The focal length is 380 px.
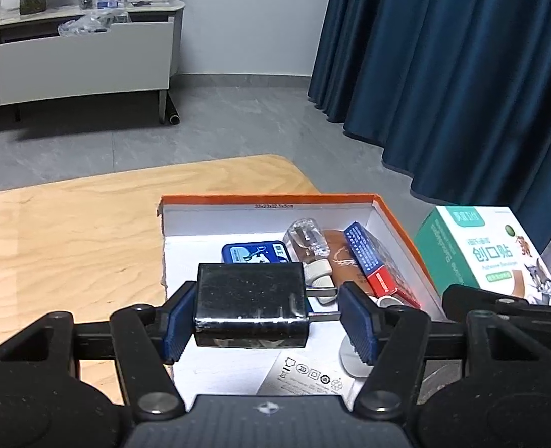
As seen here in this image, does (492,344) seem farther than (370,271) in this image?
No

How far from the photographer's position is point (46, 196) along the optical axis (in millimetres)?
375

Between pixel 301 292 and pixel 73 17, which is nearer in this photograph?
pixel 301 292

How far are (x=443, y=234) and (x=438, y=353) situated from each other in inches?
4.27

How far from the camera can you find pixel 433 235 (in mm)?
196

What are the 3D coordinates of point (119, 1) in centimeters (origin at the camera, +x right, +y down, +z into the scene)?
(-54.3, -76.9, 105.7)

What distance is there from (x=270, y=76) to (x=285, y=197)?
1.578 metres

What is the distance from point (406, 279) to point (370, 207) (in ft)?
0.308

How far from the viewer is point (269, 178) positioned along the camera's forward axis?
482mm

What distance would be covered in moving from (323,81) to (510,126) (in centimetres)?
94.1

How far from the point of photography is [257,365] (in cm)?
27.4

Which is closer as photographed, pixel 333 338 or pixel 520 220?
pixel 333 338

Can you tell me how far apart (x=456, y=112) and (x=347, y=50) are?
60.1 centimetres

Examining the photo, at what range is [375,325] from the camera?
0.356 ft

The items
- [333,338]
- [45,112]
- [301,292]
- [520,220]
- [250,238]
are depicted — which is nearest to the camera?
[301,292]

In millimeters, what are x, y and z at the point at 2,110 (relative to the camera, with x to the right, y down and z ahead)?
(-1183, -474, 1251)

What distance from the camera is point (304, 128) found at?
1532 mm

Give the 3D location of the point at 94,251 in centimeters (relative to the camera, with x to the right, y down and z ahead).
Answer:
(-17.4, 2.8, 33.2)

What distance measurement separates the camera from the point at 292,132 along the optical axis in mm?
1480

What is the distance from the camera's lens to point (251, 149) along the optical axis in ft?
4.324

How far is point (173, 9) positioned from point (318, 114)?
83.6cm

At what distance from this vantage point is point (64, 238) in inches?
13.20

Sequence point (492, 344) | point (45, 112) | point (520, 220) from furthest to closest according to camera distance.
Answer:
1. point (45, 112)
2. point (520, 220)
3. point (492, 344)
